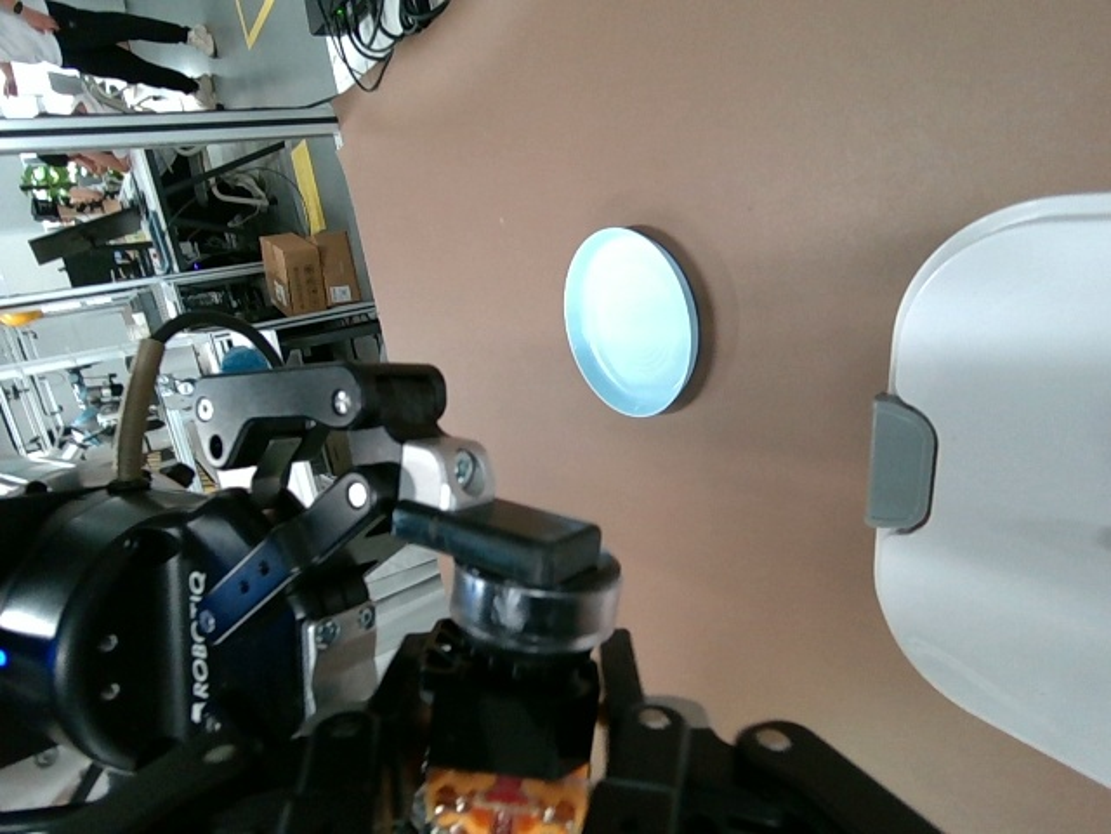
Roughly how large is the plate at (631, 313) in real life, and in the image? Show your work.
Physical span ≈ 18.1 cm
Opposite edges: (631, 230), (631, 416)
Span in the image = 416 - 230 = 186 px
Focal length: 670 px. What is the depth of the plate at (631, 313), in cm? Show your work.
Depth = focal length × physical span / span in the image = 670 × 18.1 / 186 = 65.2 cm
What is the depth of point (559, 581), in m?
0.128
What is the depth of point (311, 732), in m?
0.116
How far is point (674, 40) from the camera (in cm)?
53.8
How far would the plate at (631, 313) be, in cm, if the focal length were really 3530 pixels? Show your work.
Depth = focal length × physical span / span in the image = 3530 × 18.1 / 186 = 343.5 cm
